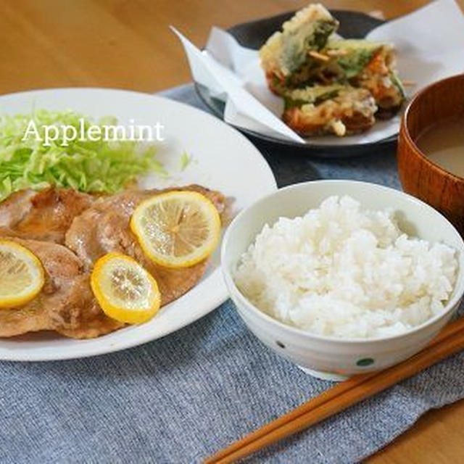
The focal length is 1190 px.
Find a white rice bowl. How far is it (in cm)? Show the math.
Pixel: (346, 272)
Endpoints: (238, 264), (455, 279)
Span in pixels = √((455 − 238)² + (279 − 264)²) = 218 px
Actual span ≈ 10.3 cm
Depth = focal length × actual span / span in pixels = 1190 × 10.3 / 218 = 56.2 cm
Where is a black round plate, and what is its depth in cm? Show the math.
Pixel: (256, 42)
Endpoints: (256, 22), (353, 155)
Span in pixels = √((353 − 256)² + (155 − 22)²) = 165 px
Actual span ≈ 11.5 cm
Depth = focal length × actual span / span in pixels = 1190 × 11.5 / 165 = 82.9 cm
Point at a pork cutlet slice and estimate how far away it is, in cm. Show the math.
Pixel: (122, 240)
Endpoints: (74, 220), (206, 263)
Span in pixels = √((206 − 74)² + (263 − 220)²) = 139 px
Actual span ≈ 7.4 cm
Depth = focal length × actual span / span in pixels = 1190 × 7.4 / 139 = 63.4 cm
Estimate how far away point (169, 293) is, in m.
0.610
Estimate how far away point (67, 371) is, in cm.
59.2
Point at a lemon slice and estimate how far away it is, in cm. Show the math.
Pixel: (177, 228)
Endpoints: (130, 226), (220, 230)
Span in pixels = √((220 − 130)² + (230 − 226)²) = 90 px
Actual span ≈ 4.8 cm
Depth = focal length × actual span / span in pixels = 1190 × 4.8 / 90 = 63.5 cm
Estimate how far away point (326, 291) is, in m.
0.562
